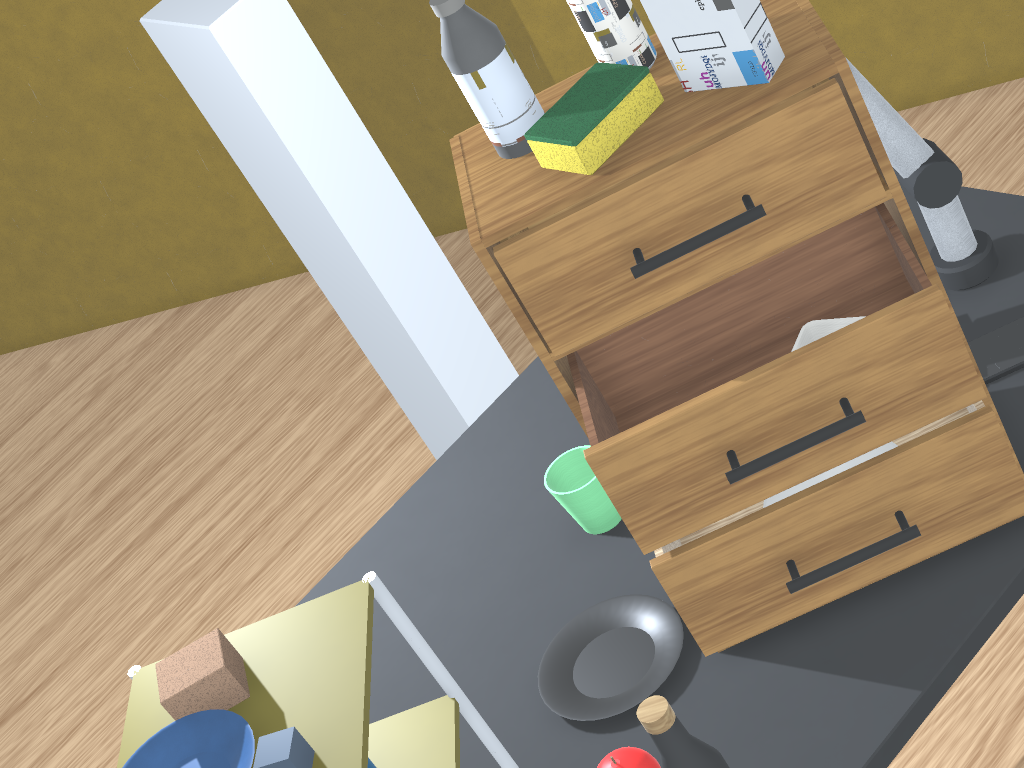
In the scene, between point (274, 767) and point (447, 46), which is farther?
point (447, 46)

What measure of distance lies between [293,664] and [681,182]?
56.2 cm

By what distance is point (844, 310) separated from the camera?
5.994 feet

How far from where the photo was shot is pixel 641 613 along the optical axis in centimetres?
207.5

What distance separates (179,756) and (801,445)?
621mm

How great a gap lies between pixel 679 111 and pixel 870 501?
392mm

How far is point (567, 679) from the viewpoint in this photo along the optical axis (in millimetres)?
2057

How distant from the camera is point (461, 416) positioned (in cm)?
379.4

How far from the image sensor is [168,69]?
15.483ft

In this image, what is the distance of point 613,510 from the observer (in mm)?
2210

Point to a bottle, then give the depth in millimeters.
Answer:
(488, 76), 1701 millimeters

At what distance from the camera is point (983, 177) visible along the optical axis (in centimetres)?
400.4

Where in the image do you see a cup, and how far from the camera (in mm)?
(581, 492), 2170 mm

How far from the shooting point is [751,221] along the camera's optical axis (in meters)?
1.64

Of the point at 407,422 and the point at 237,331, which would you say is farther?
the point at 237,331

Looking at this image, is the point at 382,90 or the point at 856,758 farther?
the point at 382,90

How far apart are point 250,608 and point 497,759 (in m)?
2.24

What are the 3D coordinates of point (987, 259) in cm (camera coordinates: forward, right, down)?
(222.7, 56.7, -14.9)

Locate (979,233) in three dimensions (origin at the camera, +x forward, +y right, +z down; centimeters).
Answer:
(225.6, 56.5, -18.2)
